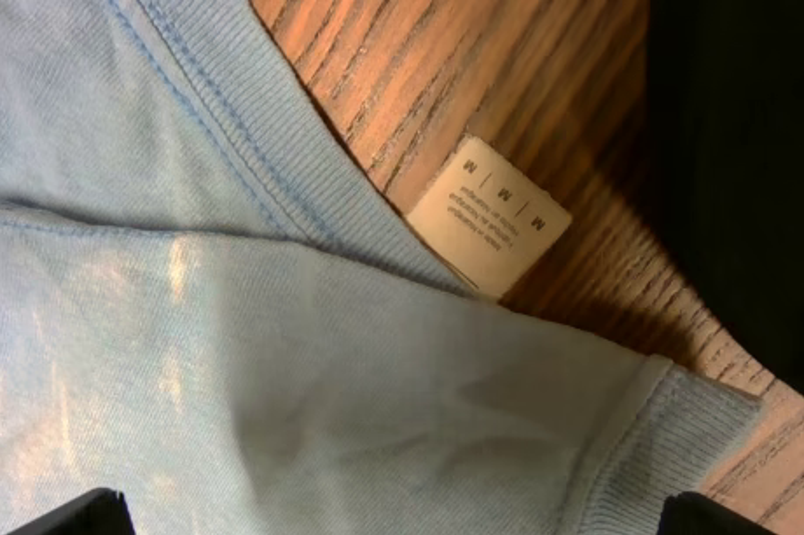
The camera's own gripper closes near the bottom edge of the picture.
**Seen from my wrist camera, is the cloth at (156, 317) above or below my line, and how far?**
1.5cm up

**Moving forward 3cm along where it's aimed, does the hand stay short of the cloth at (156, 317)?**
Yep

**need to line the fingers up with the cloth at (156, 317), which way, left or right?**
Left

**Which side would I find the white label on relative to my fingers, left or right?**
Right

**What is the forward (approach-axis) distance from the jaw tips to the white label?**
4.0cm

